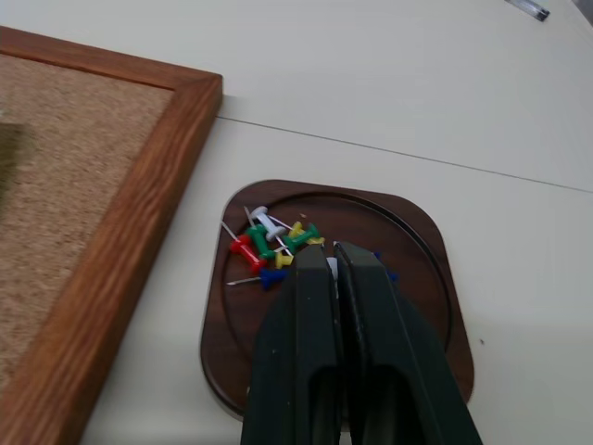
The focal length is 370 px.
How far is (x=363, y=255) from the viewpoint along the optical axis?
86 millimetres

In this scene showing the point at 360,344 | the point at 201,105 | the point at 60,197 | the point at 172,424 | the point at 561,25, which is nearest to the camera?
the point at 360,344

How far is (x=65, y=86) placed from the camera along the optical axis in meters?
0.166

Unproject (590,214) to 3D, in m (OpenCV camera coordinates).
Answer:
(0.162, -0.005, 0.195)

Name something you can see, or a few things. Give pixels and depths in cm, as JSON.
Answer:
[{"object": "dark brown tray", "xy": [241, 342], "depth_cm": 11.5}]

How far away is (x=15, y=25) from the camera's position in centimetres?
19.6

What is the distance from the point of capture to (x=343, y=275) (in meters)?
0.079

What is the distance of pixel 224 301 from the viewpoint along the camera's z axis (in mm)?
122

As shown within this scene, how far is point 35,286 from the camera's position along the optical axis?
0.112 m

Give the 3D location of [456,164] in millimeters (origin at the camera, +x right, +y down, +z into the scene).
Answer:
(91, -32, 200)

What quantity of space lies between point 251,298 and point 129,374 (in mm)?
44

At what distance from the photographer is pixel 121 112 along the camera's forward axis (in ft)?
0.530

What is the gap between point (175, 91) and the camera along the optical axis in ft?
0.568

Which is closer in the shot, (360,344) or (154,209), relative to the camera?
(360,344)

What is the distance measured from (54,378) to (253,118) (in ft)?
0.459

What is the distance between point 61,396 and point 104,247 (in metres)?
0.046

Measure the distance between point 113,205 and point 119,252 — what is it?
0.021 metres
